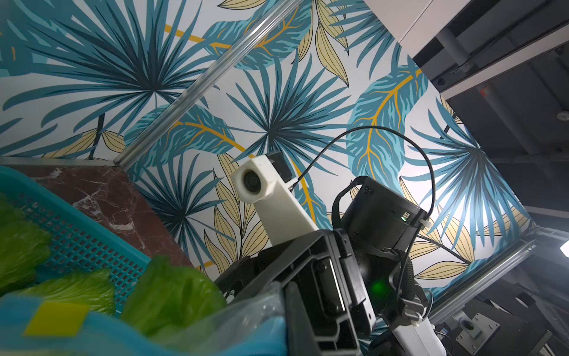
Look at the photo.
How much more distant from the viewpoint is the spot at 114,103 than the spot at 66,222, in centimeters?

17.7 centimetres.

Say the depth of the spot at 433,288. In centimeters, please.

65.5 centimetres.

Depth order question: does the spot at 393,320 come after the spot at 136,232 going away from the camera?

No.

